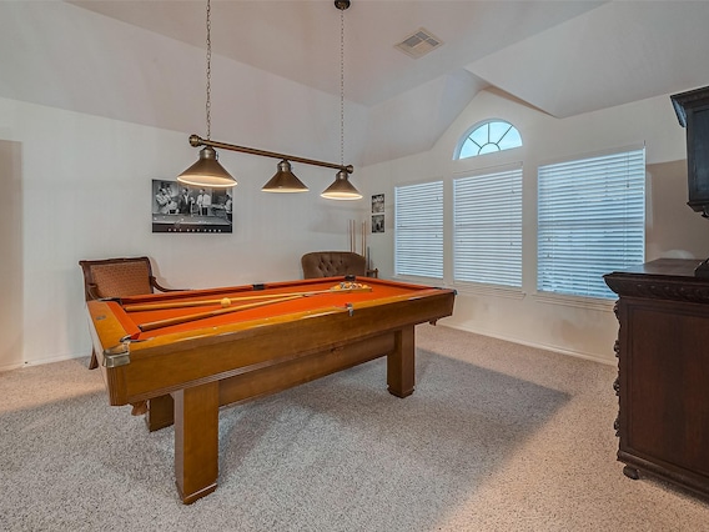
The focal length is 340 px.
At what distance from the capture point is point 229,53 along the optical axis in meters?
3.48

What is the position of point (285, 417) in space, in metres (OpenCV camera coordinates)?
(-0.50, 1.09, 2.44)

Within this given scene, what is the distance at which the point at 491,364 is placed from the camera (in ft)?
11.6

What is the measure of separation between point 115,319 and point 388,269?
4.58m

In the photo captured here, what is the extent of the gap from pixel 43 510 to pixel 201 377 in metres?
1.02

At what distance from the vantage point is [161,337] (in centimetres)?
137

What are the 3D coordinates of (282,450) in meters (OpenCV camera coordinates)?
(-0.44, 1.12, 2.06)

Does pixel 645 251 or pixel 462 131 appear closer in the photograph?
pixel 645 251

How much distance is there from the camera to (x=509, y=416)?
2.49 meters

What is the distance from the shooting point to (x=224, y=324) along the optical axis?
1.80 meters

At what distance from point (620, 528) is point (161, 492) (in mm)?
2134

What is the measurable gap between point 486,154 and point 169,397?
4.36m

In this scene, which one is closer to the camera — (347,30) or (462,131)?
(347,30)

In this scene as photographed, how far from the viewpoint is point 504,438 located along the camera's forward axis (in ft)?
7.24

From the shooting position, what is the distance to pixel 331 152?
549cm

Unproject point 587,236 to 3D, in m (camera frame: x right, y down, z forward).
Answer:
(2.45, -0.31, 3.69)

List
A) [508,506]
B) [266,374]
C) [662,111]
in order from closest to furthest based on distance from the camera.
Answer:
[508,506] → [266,374] → [662,111]

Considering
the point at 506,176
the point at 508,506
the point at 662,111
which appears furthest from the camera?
the point at 506,176

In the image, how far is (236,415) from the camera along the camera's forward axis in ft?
8.11

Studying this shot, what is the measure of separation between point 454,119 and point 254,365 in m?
4.39

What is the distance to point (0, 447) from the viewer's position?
6.58 feet

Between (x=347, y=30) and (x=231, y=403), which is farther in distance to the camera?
(x=347, y=30)

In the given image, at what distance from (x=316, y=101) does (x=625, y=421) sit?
4.52 metres
